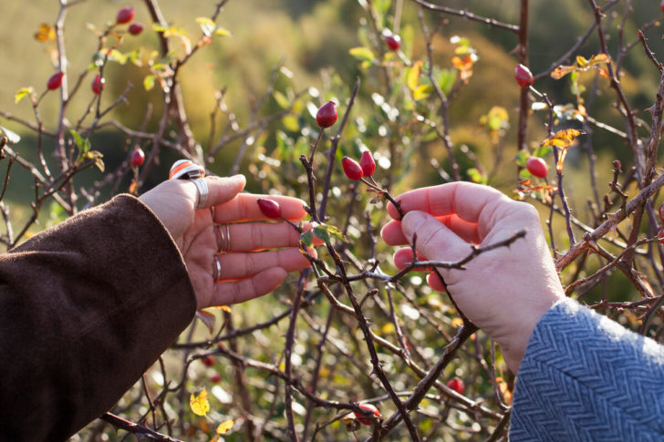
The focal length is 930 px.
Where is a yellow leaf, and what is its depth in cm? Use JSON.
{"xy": [563, 138], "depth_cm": 60.2}
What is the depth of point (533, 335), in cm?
51.1
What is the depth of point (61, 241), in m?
0.560
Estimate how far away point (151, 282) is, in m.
0.572
